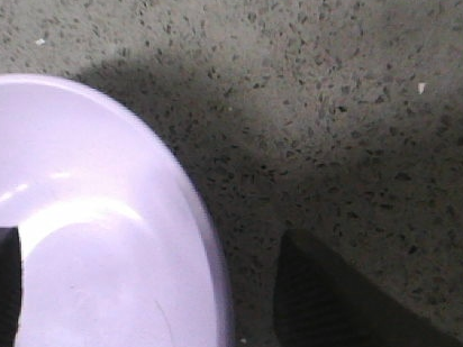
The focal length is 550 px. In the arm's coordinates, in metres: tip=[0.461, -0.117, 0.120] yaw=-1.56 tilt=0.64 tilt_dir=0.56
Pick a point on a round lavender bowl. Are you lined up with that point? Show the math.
Round lavender bowl: at (126, 328)
Going straight down, the gripper lands at: (195, 259)
Gap right in the image ≈ -0.025 m
Gap up in the image ≈ -0.023 m
Image right, in the arm's axes = (cos(yaw), sin(yaw)) = (cos(-1.56), sin(-1.56)) = (0.011, -1.000)
Image up, in the arm's axes = (-sin(yaw), cos(yaw)) = (1.000, 0.011)
Move = gap right * image right + gap up * image up = -0.025 * (0.011, -1.000) + (-0.023) * (1.000, 0.011) = (-0.023, 0.025) m
New position = tip + move = (0.461, -0.117) + (-0.023, 0.025) = (0.438, -0.092) m
Distance to move = sqrt((-0.023)^2 + 0.025^2) = 0.034 m
Lined up (within 0.02 m)? 0.034 >= 0.02, so no
